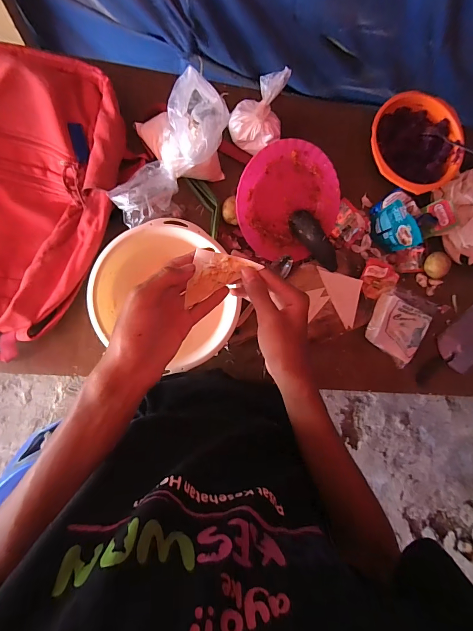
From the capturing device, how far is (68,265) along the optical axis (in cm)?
57.8

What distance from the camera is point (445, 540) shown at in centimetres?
157.0

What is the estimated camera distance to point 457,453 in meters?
1.64

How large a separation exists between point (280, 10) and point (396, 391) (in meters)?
0.87

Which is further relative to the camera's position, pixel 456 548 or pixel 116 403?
pixel 456 548

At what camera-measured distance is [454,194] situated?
72.4 cm

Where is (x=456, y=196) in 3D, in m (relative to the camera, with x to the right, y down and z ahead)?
(0.477, -0.258, 0.723)

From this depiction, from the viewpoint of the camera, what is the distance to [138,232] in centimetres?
55.8

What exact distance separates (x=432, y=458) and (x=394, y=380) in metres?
1.19

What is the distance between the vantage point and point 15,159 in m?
0.59

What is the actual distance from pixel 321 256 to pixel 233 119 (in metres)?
0.31

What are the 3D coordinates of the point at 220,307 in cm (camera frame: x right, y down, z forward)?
(-2.9, -1.4, 62.7)

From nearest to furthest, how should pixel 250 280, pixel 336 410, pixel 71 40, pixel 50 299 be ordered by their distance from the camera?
pixel 250 280, pixel 50 299, pixel 71 40, pixel 336 410

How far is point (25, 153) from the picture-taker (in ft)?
1.95

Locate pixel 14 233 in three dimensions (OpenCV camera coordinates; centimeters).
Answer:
(-40.6, -15.0, 61.1)

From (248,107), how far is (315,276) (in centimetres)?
33.7

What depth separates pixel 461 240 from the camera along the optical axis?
0.72 m

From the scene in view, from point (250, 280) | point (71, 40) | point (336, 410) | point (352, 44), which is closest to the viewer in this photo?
point (250, 280)

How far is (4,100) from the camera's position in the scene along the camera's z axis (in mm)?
561

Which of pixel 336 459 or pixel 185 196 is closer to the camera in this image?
pixel 336 459

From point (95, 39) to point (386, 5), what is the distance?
0.73 meters

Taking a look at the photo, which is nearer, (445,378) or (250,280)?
(250,280)

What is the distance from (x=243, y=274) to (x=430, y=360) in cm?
58.2
